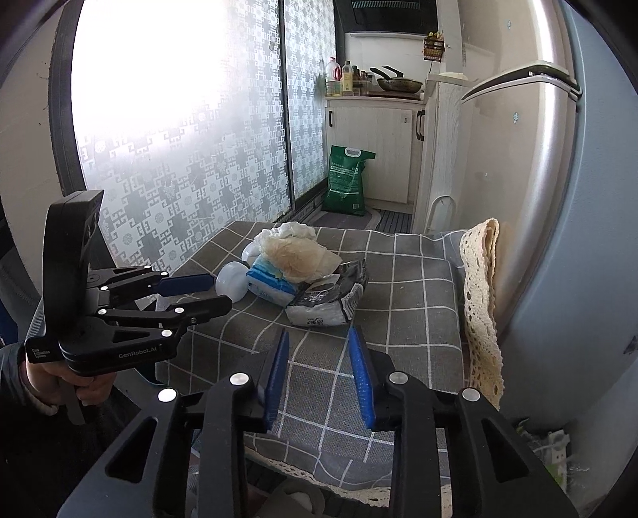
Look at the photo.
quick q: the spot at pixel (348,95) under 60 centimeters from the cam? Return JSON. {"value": false}
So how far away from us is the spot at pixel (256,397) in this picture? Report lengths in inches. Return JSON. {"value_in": 3}
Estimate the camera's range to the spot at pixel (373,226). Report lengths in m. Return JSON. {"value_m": 1.33}
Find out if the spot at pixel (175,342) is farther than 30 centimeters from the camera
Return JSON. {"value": false}
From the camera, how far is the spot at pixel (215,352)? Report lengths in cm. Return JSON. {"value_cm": 18}
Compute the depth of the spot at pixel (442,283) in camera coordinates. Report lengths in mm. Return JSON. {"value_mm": 218}
